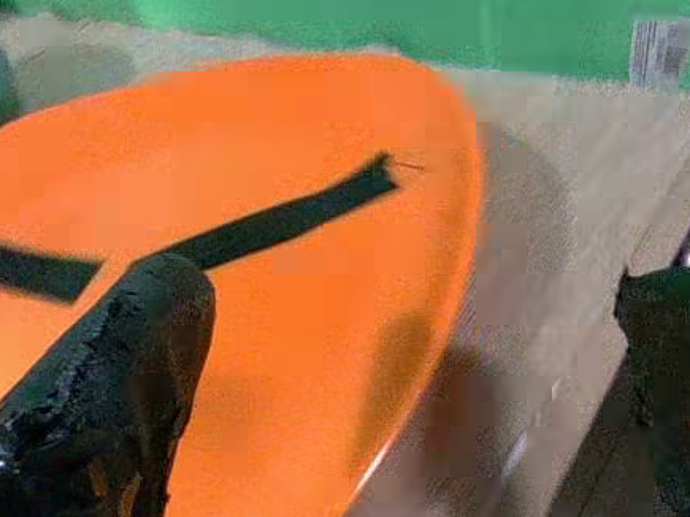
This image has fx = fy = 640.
the spot at (325,409) or the spot at (681,75) nearer to camera Answer: the spot at (325,409)
Need depth of the spot at (16,30) from the camera. Answer: 18.1 in
Distance from the spot at (16,30) to the spot at (681,75)? Answer: 17.3 in
Depth reading at the spot at (628,251)? Answer: 7.0 in
